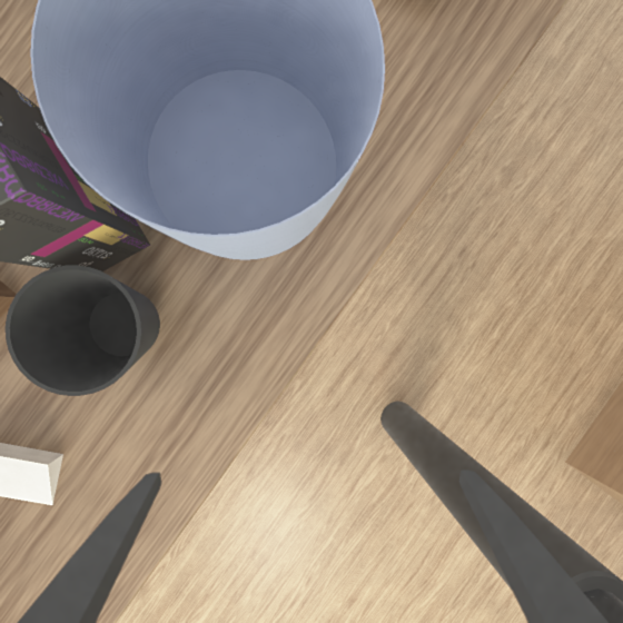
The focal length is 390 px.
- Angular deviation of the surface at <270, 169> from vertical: 90 degrees
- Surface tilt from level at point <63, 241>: 90 degrees
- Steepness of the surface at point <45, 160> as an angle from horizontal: 90 degrees
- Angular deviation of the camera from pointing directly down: 4 degrees
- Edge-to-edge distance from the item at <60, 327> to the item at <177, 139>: 4.5 cm
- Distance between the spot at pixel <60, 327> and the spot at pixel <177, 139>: 18.9 cm
